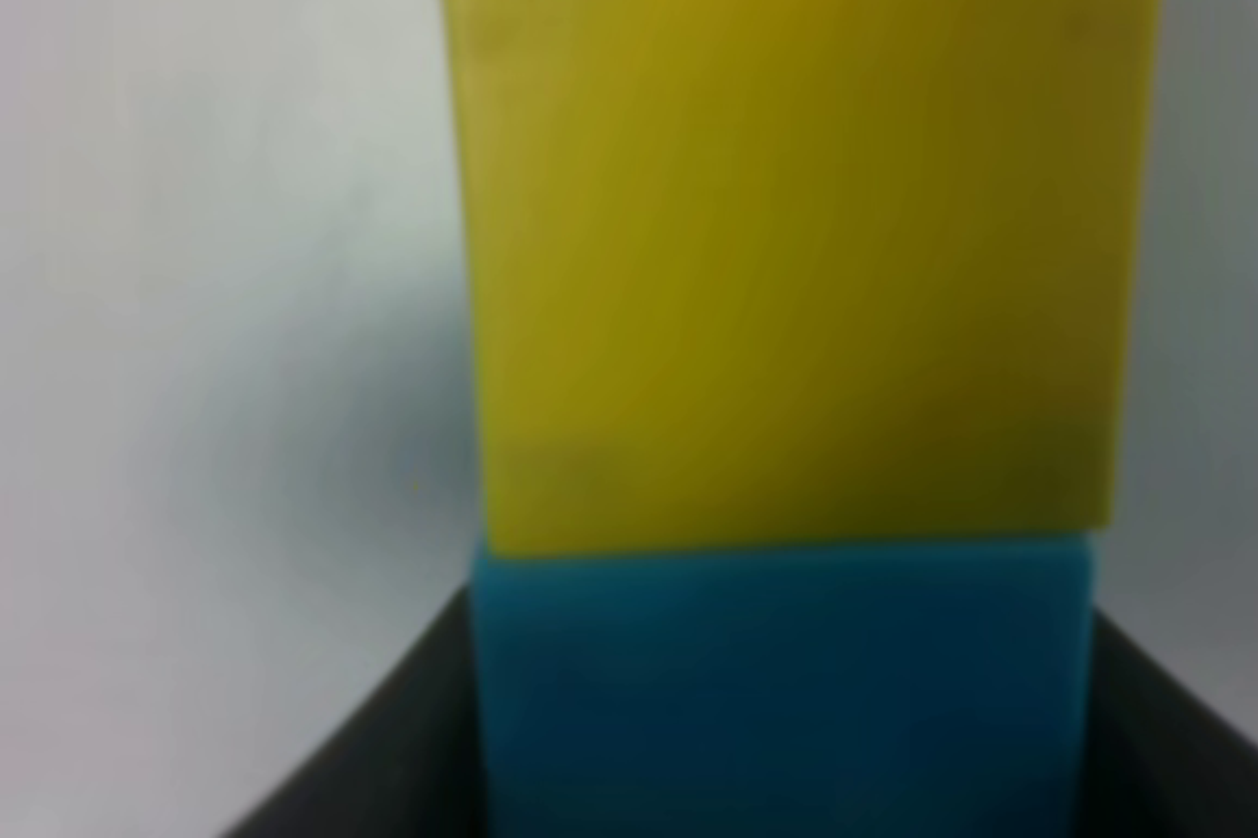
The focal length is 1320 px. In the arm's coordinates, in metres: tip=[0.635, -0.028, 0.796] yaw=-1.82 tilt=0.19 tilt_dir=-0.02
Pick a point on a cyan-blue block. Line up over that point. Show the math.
Cyan-blue block: pixel (784, 686)
Where the gripper would land: (728, 647)
Offset right in the image ≈ 0.003 m
Offset up in the image ≈ 0.007 m (measured parallel to the ground, though from here the point appears below the landing spot)
Image right, in the arm's axes = (cos(yaw), sin(yaw)) = (cos(-1.82), sin(-1.82)) = (-0.247, -0.969)
Image up, in the arm's axes = (-sin(yaw), cos(yaw)) = (0.969, -0.247)
Move = offset right × image right + offset up × image up = 0.003 × (-0.247, -0.969) + 0.007 × (0.969, -0.247) = (0.006, -0.005) m
Target = tip + move = (0.635, -0.028) + (0.006, -0.005) = (0.641, -0.033) m
Distance to move = √(0.006² + (-0.005)²) = 0.008 m
Lined up to begin with (within 0.02 m)? 0.008 < 0.02, so yes
